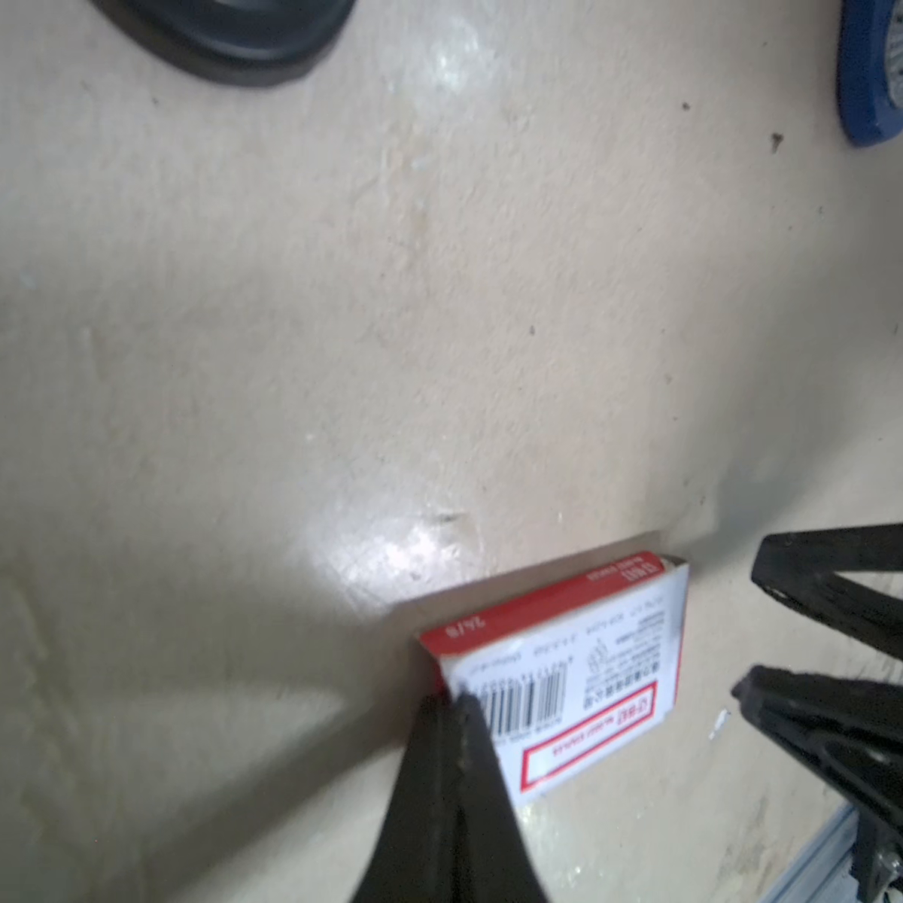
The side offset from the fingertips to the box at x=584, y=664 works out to 3.0 cm to the right.
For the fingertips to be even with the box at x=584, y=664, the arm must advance 1.5 cm.
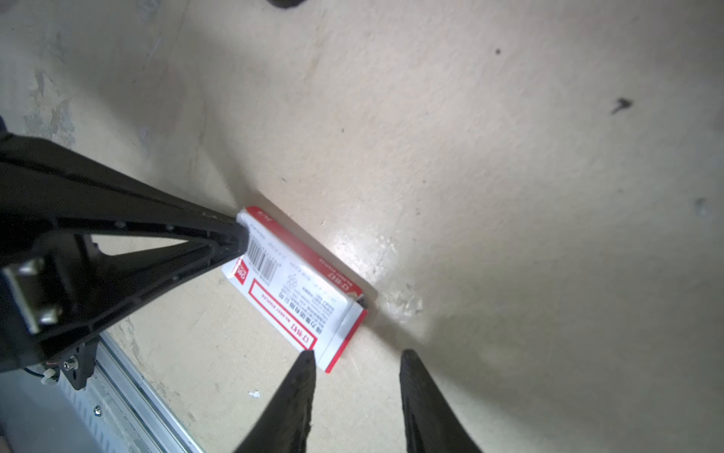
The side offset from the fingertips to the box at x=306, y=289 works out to 2.2 cm to the left.
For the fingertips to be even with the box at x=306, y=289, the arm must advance 3.0 cm.
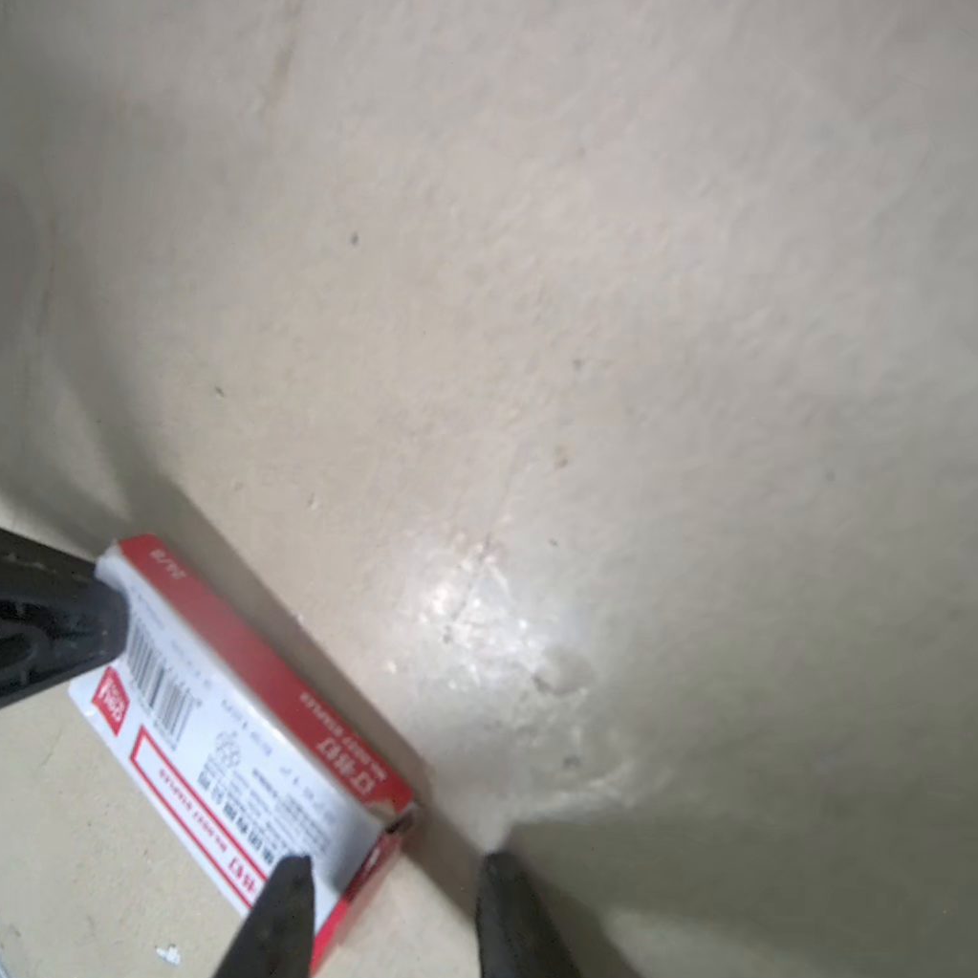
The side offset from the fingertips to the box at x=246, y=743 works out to 2.4 cm to the left.
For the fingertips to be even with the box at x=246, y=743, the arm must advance 2.2 cm.
